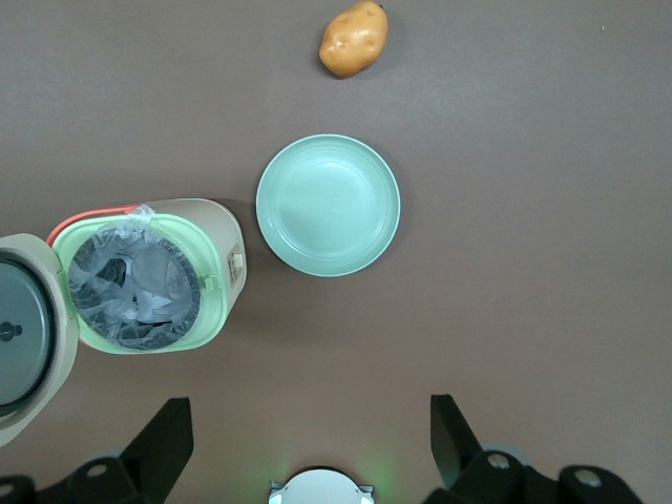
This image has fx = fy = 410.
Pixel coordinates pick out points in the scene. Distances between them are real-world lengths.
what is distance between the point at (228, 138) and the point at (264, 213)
11.4 cm
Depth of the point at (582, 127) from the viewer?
55.2 cm
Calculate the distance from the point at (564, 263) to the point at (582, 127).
19.6 cm
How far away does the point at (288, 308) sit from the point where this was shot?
62.7 cm
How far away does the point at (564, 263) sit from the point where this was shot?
60.7 cm
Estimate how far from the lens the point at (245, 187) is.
57.5 cm
